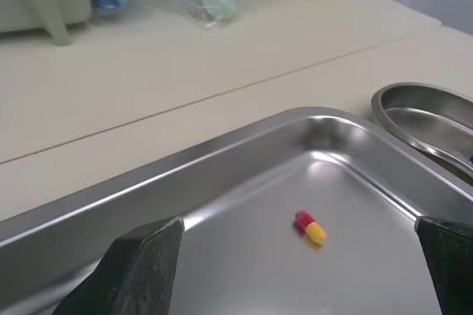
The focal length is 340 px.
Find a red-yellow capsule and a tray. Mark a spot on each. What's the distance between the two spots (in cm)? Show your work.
Red-yellow capsule: at (304, 220), depth ~ 17.7 cm
Tray: at (343, 314), depth ~ 14.9 cm
Offset across the image ~ 4.2 cm
Depth offset = 17.7 - 14.9 = 2.8 cm
Total distance = sqrt(offset across the image**2 + depth offset**2) = sqrt(4.2**2 + 2.8**2) = 5.0 cm
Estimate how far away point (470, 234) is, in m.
0.077
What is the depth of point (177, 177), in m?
0.162
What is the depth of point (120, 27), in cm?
30.3
